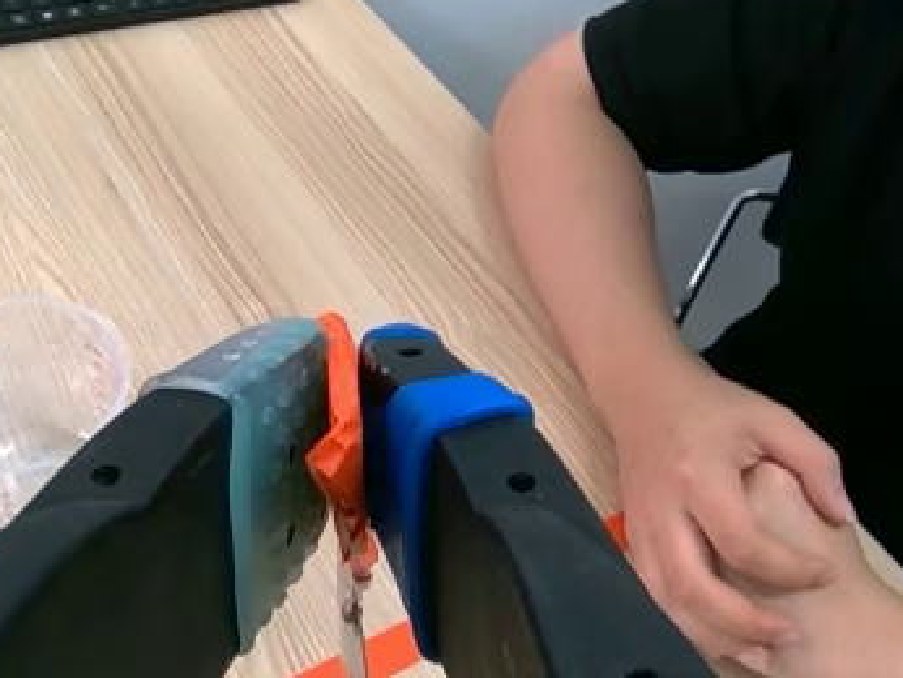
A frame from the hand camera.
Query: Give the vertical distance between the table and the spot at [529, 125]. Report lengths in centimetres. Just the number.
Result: 5.6
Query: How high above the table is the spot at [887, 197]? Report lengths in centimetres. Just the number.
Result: 10.0
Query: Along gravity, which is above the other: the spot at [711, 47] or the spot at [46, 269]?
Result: spot at [711, 47]
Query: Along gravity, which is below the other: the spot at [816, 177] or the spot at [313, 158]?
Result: spot at [313, 158]
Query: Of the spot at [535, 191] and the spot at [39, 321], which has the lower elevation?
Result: spot at [535, 191]
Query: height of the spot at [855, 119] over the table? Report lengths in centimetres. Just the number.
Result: 13.0
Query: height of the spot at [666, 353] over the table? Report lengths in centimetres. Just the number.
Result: 5.7
